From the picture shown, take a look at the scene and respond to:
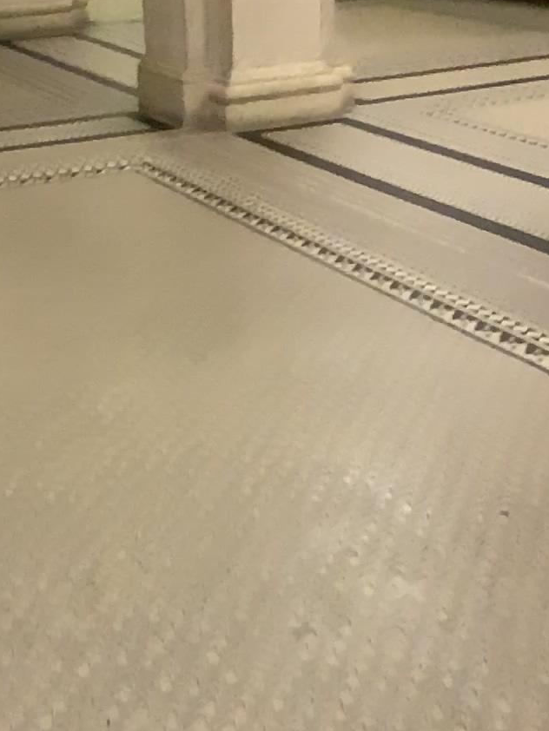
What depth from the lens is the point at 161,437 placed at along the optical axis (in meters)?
3.63

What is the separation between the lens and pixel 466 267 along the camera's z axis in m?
4.93

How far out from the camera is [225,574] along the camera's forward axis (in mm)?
2939

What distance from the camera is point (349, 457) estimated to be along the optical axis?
3.50 meters

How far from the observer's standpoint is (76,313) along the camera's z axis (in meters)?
4.59

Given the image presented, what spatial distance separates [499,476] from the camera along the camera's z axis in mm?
3394

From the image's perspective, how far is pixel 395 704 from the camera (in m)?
2.49
